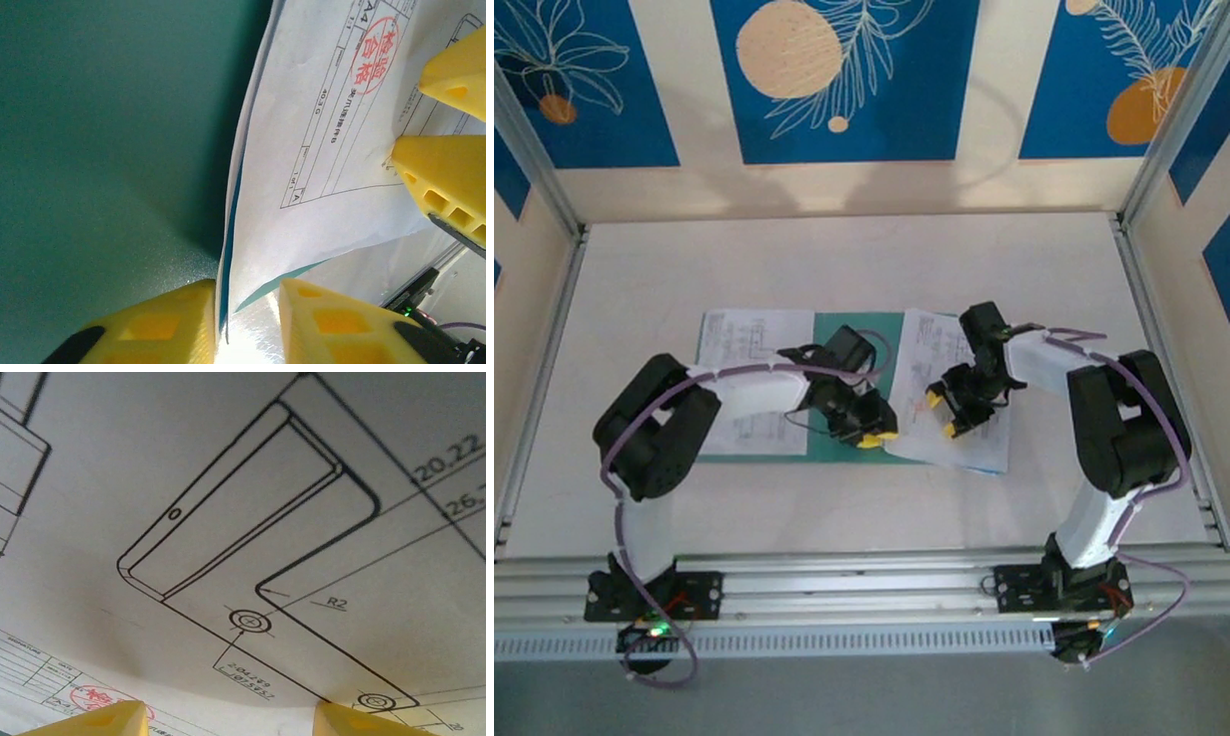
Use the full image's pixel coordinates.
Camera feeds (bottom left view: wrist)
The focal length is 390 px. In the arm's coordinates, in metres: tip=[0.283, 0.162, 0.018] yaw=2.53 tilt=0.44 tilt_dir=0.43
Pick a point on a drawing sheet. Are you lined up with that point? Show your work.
Drawing sheet: at (236, 540)
Going straight down, the gripper lands at: (235, 700)
Error right in the image: about -0.001 m
Error up in the image: about 0.052 m
Image right, in the arm's axes = (cos(yaw), sin(yaw)) = (cos(2.53), sin(2.53)) = (-0.819, 0.574)
Image up, in the arm's axes = (-sin(yaw), cos(yaw)) = (-0.574, -0.819)
Move = error right * image right + error up * image up = -0.001 * (-0.819, 0.574) + 0.052 * (-0.574, -0.819) = (-0.029, -0.043) m
New position = tip + move = (0.283, 0.162) + (-0.029, -0.043) = (0.254, 0.119) m
Distance to move = sqrt((-0.029)^2 + (-0.043)^2) = 0.052 m
Lined up (within 0.02 m)? 0.052 >= 0.02, so no
